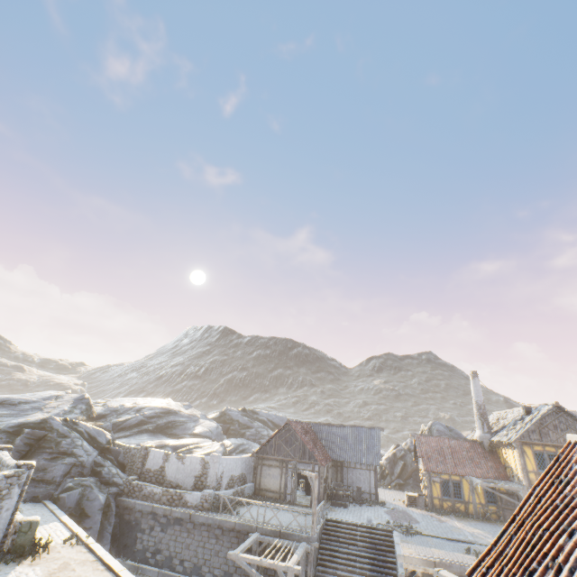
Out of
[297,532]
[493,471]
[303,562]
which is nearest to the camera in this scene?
[303,562]

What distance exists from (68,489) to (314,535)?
15661 millimetres

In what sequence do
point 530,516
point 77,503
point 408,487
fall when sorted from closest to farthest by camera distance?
point 530,516 → point 77,503 → point 408,487

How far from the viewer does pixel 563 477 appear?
260 inches

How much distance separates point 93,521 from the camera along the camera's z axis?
18.1 metres

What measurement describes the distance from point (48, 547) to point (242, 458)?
44.4 feet

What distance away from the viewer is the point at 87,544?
41.9 feet

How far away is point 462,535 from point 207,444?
69.9 feet

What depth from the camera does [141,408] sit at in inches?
1326

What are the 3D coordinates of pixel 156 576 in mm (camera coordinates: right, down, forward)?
(-7854, 17129, 17156)

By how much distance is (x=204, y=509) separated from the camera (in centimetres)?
1866

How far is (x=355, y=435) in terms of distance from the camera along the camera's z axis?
28.8 metres

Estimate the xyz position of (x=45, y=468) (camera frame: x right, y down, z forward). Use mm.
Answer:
(-16054, 11884, 19062)

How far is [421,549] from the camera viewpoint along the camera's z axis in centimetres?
1611

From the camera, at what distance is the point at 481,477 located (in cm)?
2423

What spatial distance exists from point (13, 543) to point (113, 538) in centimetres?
943

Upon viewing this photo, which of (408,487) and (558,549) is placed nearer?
(558,549)

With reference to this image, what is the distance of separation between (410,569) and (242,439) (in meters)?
25.7

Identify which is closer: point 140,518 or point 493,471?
point 140,518

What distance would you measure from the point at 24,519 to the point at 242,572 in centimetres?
1152

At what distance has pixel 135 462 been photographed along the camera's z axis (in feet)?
73.6

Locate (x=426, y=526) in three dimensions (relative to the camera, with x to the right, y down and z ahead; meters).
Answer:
(9.74, 16.71, 20.30)

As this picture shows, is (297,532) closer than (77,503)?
Yes
